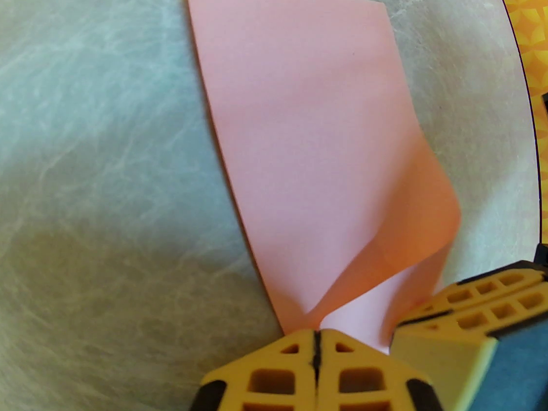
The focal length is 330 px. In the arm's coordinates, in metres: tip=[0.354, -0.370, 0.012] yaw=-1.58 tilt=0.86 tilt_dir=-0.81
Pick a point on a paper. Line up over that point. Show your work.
Paper: pixel (345, 198)
Going straight down, the gripper lands at: (289, 326)
Offset right in the image ~ 0.023 m
Offset up in the image ~ 0.039 m
Image right, in the arm's axes = (cos(yaw), sin(yaw)) = (cos(-1.58), sin(-1.58)) = (-0.009, -1.000)
Image up, in the arm's axes = (-sin(yaw), cos(yaw)) = (1.000, -0.009)
Move = offset right * image right + offset up * image up = 0.023 * (-0.009, -1.000) + 0.039 * (1.000, -0.009) = (0.039, -0.023) m
New position = tip + move = (0.354, -0.370) + (0.039, -0.023) = (0.393, -0.393) m
Length of the move = sqrt(0.039**2 + (-0.023)**2) = 0.045 m
Lined up before moving (within 0.02 m)? 0.045 >= 0.02, so no
